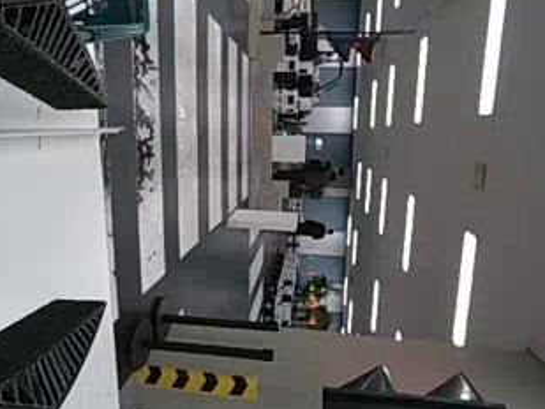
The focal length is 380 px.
1. Which is farther away in this picture, the point at 223,341 or the point at 69,124?
point at 223,341
2. What distance separates the point at 433,247 from the camera, in m? Digits only.
5.19
3. Does the point at 489,18 appear closer to the camera than the point at 422,226 in this picture?
yes
